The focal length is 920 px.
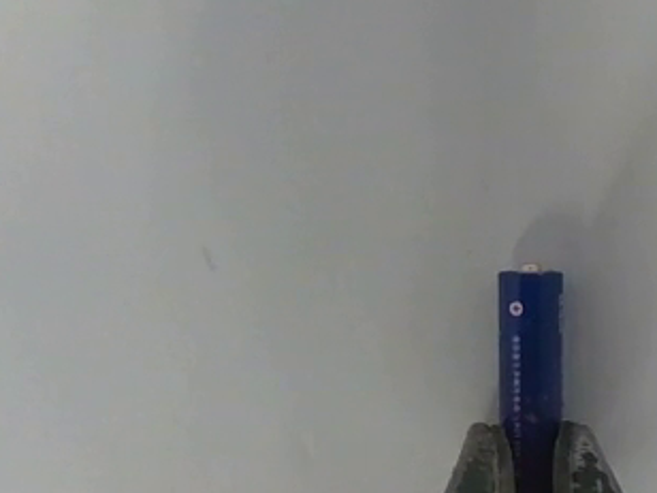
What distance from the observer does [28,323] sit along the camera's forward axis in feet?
0.561

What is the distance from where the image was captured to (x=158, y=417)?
16.4 cm

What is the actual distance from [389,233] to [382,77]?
25 millimetres

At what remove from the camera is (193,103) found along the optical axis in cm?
16.2

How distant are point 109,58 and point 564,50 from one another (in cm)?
7.5

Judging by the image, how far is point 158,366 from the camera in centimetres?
16.4

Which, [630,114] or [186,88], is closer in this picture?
[630,114]

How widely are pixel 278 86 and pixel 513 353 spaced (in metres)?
0.059

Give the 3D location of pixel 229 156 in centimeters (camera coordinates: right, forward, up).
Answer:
(-1.5, 16.1, 1.4)

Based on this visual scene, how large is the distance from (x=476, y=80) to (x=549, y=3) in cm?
1.7

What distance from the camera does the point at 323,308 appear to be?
156mm

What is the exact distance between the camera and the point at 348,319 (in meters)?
0.155

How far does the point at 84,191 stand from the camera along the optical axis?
16.8cm

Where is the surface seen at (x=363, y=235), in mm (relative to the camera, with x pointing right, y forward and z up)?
(6, 154, 2)

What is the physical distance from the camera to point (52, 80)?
0.556 feet

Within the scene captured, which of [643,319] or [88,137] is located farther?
[88,137]

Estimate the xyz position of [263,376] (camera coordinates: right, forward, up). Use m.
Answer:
(-0.010, 0.159, -0.022)

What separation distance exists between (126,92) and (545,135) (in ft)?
0.228

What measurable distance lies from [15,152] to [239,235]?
0.041m

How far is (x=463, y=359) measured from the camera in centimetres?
14.9

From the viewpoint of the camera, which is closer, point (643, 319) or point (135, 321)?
point (643, 319)
